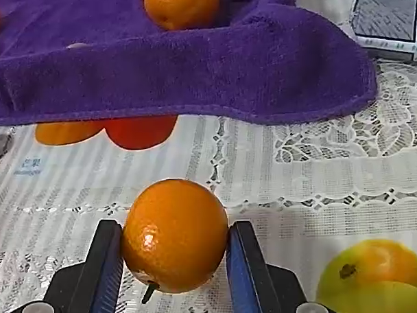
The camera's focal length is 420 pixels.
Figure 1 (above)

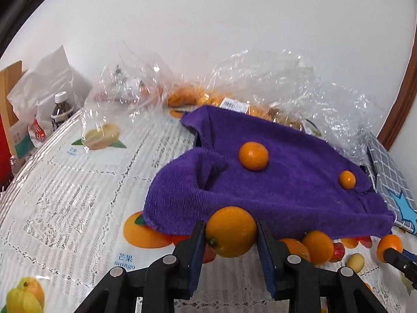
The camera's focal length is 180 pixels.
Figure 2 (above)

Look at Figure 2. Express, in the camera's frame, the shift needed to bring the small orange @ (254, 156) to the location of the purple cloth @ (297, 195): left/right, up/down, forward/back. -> Right by 6.1 cm, down by 5.0 cm and forward by 0.6 cm.
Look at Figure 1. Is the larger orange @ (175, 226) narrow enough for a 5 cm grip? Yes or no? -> Yes.
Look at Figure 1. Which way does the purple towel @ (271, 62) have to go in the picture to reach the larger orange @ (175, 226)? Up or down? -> Down.
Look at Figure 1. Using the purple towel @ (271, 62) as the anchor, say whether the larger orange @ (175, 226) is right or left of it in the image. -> Left.
